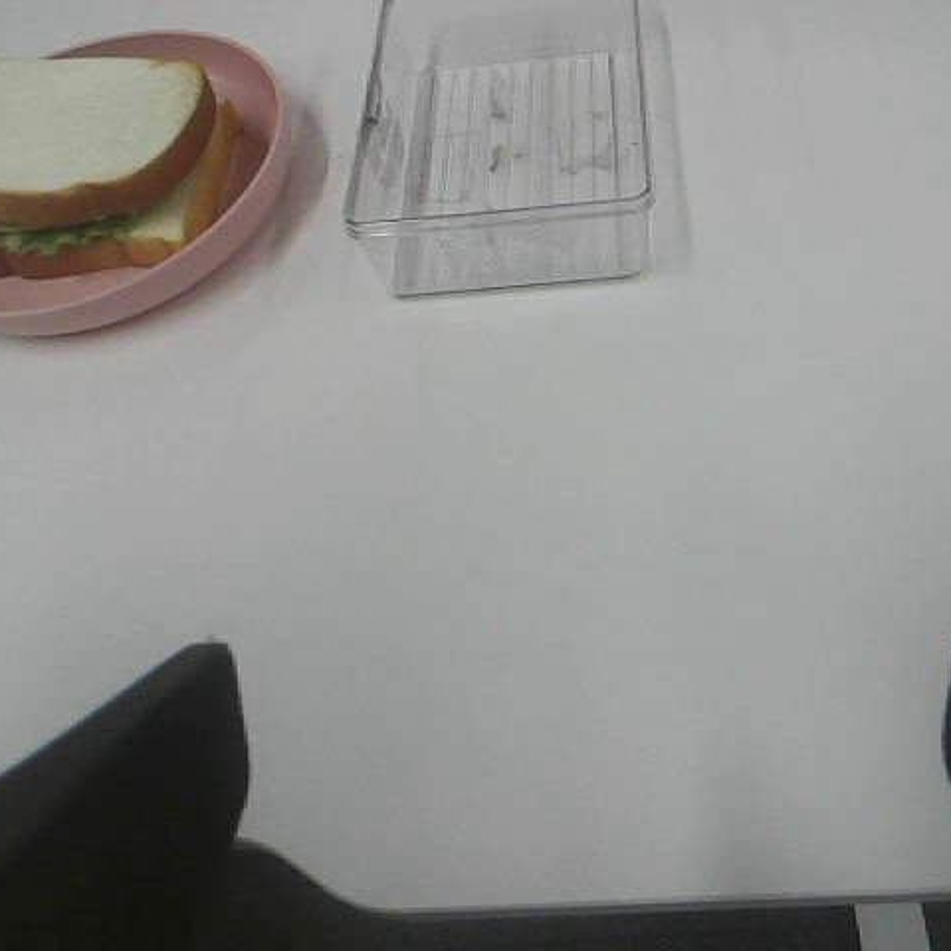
Input: Shift needed to aim at the orange-brown crust @ (82, 203), excluding any forward motion? Round it.
Output: Depth aside, aligning with the orange-brown crust @ (82, 203) needs a move of 22 centimetres to the left and 1 centimetre up.
Input: The orange-brown crust @ (82, 203) — how far ahead of the fingertips along the approach axis? Round it.
Output: In the gripper's forward direction, the gap from the tips to the orange-brown crust @ (82, 203) measures 36 centimetres.
